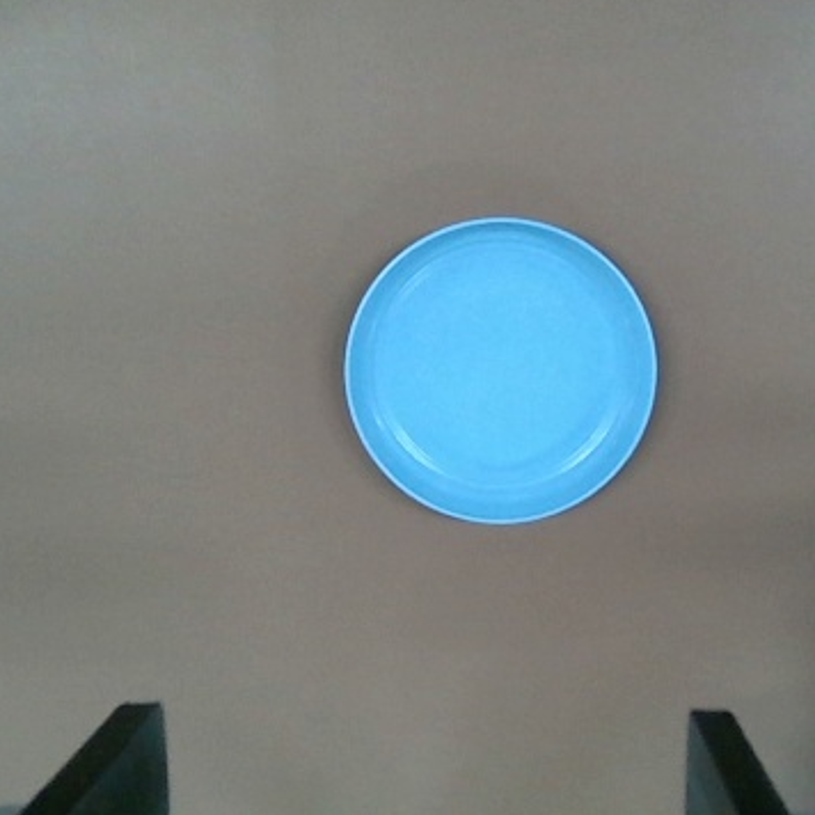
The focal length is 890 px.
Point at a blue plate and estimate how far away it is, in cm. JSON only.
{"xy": [500, 353], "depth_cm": 58.1}
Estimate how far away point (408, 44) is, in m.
0.543
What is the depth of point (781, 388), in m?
0.594
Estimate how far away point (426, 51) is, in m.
0.544
